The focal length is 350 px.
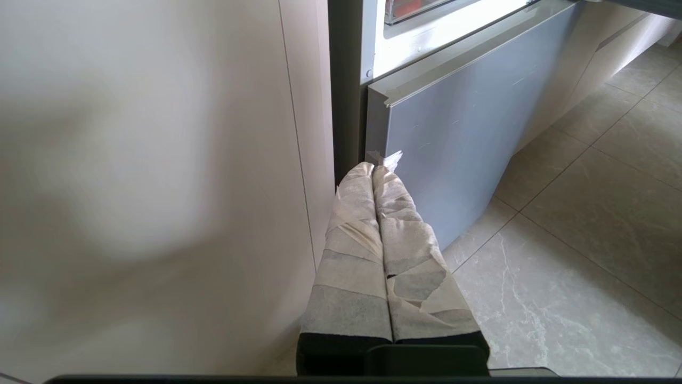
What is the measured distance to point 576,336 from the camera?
106.4 centimetres

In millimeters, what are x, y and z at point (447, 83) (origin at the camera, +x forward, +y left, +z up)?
(539, -164, 171)

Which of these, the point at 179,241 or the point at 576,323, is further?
the point at 576,323

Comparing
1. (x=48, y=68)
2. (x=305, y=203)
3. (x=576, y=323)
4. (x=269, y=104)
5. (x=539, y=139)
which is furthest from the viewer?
(x=539, y=139)

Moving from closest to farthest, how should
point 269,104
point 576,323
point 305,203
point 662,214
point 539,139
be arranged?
point 269,104 < point 305,203 < point 576,323 < point 662,214 < point 539,139

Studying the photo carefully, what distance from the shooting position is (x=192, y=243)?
49.6cm

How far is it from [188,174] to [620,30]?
1.746 metres

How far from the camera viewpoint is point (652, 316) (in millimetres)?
1103

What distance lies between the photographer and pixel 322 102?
504 mm

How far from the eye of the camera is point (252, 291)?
68.9 cm

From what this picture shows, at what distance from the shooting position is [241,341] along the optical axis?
2.600 ft

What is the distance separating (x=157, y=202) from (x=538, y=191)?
145.1 cm

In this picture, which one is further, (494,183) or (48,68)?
(494,183)

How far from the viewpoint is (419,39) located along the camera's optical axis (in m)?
0.544

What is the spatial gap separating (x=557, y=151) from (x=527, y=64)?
1.061 m

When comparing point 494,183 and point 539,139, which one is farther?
point 539,139

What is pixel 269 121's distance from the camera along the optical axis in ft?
1.497

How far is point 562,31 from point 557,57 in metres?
0.094

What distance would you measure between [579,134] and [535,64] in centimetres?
116.5

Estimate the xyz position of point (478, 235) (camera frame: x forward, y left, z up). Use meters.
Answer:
(1.296, -0.510, -0.151)

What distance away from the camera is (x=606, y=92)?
188.1cm

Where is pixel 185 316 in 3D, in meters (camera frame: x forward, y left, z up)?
(0.588, 0.263, -0.205)

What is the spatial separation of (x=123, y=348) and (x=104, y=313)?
10.4 centimetres
